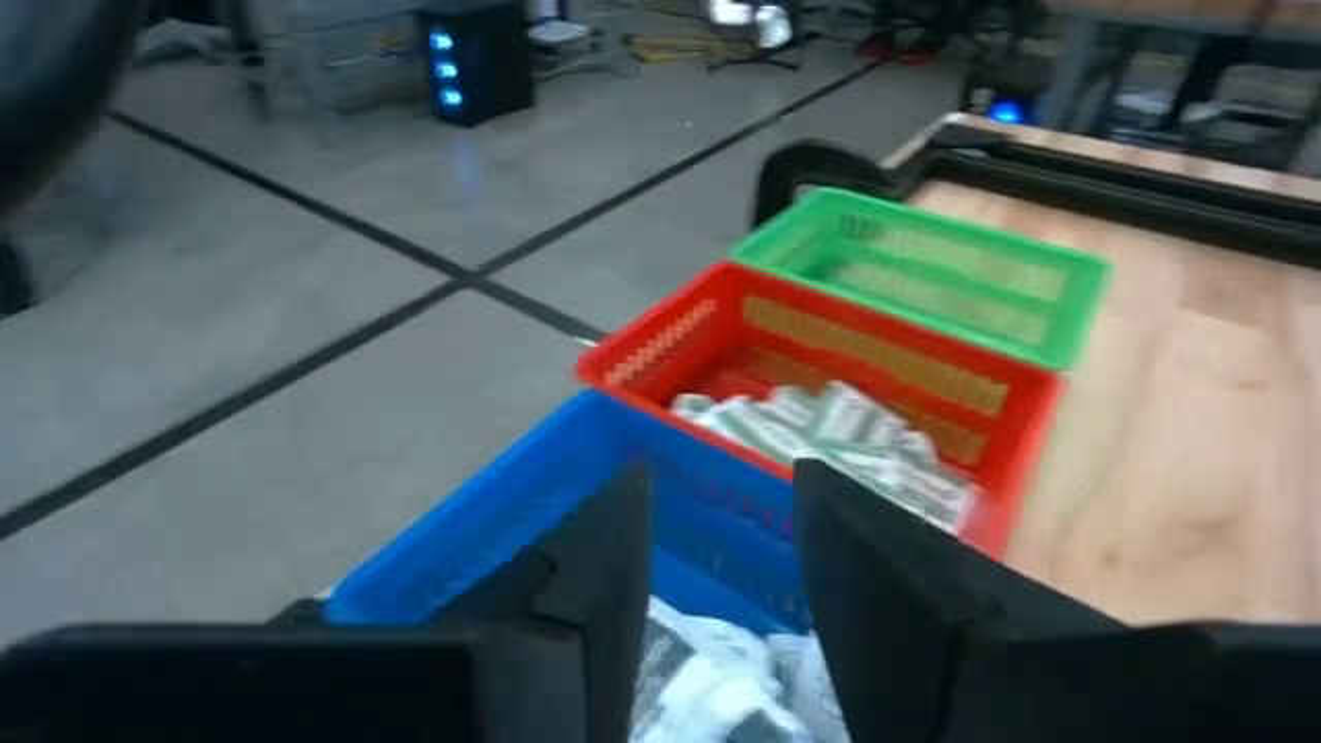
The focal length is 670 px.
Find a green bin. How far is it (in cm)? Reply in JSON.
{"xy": [1002, 289], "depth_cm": 34.9}
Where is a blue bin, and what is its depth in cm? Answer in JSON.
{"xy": [723, 545], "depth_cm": 23.4}
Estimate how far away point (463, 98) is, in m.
3.189
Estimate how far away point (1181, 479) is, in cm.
28.6
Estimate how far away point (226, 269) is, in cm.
216.5
